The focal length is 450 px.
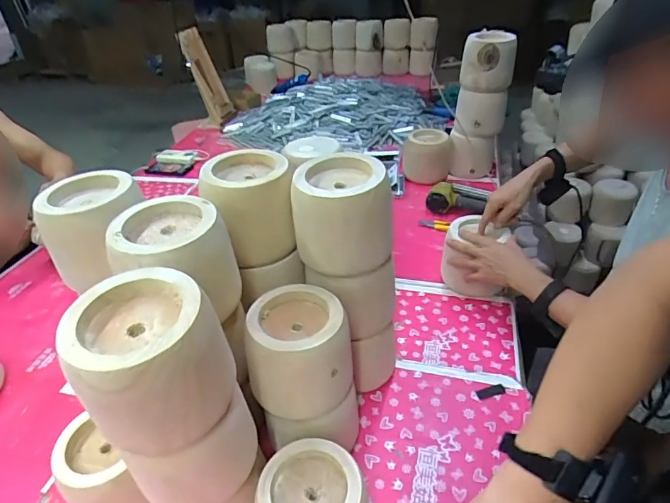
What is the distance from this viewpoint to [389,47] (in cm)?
194.5

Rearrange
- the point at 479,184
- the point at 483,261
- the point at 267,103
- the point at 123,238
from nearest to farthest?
the point at 123,238 → the point at 483,261 → the point at 479,184 → the point at 267,103

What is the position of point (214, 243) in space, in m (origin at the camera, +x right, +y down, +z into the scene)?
(-0.135, -0.009, 0.501)

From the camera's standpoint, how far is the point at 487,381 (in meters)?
0.77

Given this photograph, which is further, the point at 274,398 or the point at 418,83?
the point at 418,83

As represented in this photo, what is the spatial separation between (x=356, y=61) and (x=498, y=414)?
5.926 ft

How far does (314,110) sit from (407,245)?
2.576 feet

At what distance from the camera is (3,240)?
1.27 meters

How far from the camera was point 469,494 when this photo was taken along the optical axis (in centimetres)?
62.4

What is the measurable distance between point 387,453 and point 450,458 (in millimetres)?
93

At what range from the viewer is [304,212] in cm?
57.0

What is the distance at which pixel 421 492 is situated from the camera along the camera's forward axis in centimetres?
63.1

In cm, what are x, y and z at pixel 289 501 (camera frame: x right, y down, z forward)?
(-5.3, 29.0, 51.9)

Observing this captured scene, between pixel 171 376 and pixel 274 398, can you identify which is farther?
pixel 274 398

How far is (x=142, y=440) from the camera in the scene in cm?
40.3

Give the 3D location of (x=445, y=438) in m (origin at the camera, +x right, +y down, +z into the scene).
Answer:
(0.171, 0.289, 0.693)

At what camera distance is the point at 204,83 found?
1.66 meters

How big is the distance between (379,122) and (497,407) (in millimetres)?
1118

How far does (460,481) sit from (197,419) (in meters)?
0.42

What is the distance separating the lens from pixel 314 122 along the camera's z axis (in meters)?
1.61

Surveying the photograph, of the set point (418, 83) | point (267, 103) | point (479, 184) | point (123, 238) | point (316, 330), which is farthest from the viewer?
point (418, 83)

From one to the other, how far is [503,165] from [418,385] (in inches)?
73.03
